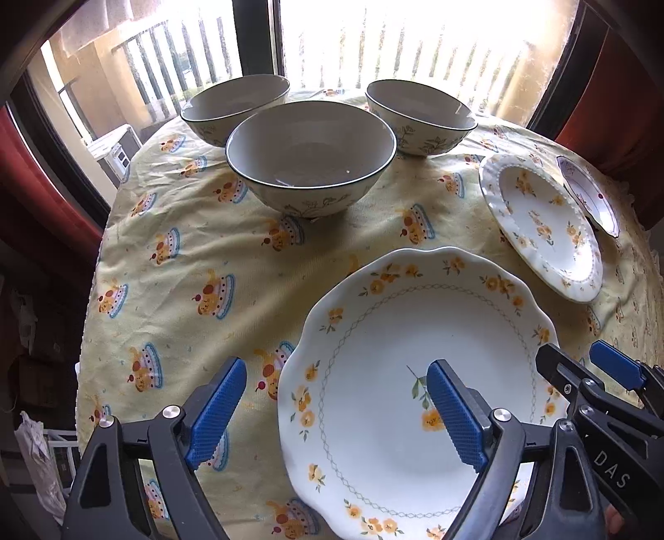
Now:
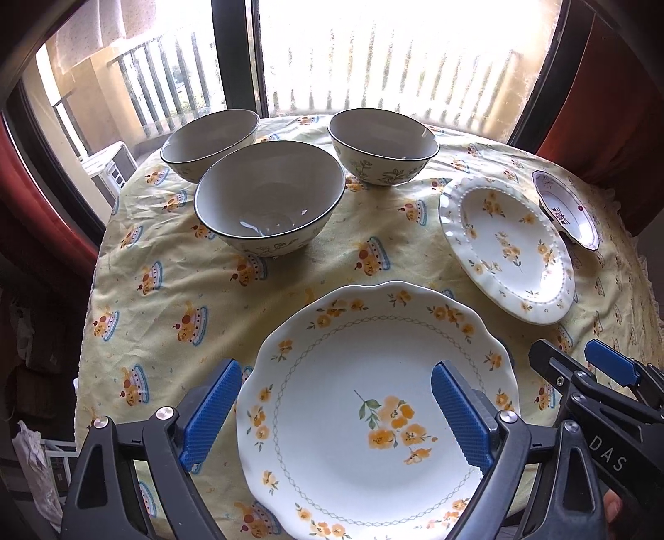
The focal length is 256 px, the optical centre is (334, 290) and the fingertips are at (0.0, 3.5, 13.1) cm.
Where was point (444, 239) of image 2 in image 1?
[485, 211]
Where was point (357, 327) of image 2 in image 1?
[410, 296]
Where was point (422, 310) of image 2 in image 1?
[475, 280]
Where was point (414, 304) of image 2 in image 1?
[467, 272]
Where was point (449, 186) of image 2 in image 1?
[485, 161]
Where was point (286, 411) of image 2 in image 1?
[332, 392]
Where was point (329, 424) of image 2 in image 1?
[380, 405]
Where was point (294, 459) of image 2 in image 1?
[341, 448]
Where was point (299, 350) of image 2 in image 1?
[350, 320]
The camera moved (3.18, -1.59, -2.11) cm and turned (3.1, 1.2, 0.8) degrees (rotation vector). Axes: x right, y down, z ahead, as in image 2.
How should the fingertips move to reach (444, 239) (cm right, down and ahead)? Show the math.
Match in image 1: (485, 211)
Lens distortion: too large to triangulate
Estimated depth ≈ 26.1 cm
Right of the camera ≈ 12.2 cm
Down from the camera ≈ -5.7 cm
From the fingertips = (right, down, depth) − fingertips = (12.2, -5.7, 26.1) − (0.0, 3.5, 13.1) = (12.2, -9.2, 13.0) cm
Would closing now pinch that exact spot? no
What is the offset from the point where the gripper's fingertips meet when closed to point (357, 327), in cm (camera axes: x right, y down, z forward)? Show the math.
Match in image 1: (410, 296)
Lens distortion: small
With the camera's turn undone = (410, 296) rotated by (-3.1, -1.2, -0.8) degrees = (405, 309)
Disparity in x = 405 − 357 = 48 px
Pixels from centre = 405 − 334 = 71 px
Depth = (focal length × move right − pixels from centre × move ahead) ÷ disparity = (256 × 3.18 − 71 × (-2.11)) ÷ 48 = (814.08 − (-149.81)) ÷ 48 = 963.89 ÷ 48 = 20.1 cm
Right of the camera = (x − centre x) × depth ÷ focal length = (357 − 334) × 20.1 ÷ 256 = 1.8 cm
Down from the camera = (y − centre y) × depth ÷ focal length = (327 − 290) × 20.1 ÷ 256 = 2.9 cm
From the fingertips = (right, down, depth) − fingertips = (1.8, 2.9, 20.1) − (0.0, 3.5, 13.1) = (1.8, -0.6, 7.0) cm
Would closing now pinch that exact spot? no
